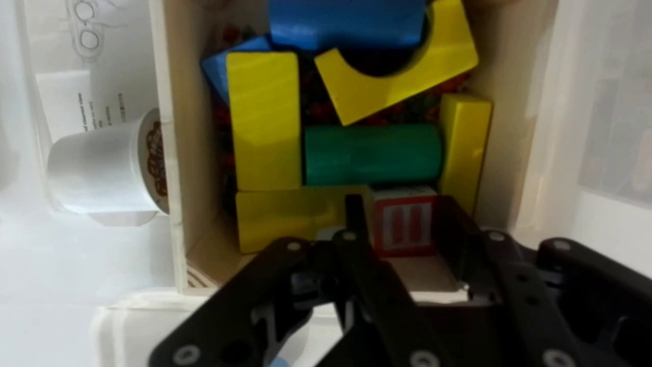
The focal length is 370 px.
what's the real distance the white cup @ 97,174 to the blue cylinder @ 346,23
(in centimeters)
Around 12.0 cm
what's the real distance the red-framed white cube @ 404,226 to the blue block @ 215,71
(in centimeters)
Around 10.5 cm
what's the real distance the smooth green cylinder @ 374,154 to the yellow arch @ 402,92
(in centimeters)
Around 2.9 cm
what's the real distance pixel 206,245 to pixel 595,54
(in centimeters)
Around 21.4 cm
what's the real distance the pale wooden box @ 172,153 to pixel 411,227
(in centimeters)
Around 10.3 cm
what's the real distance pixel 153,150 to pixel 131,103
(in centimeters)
Around 4.4 cm
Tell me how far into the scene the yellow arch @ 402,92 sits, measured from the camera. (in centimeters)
Around 15.5 cm
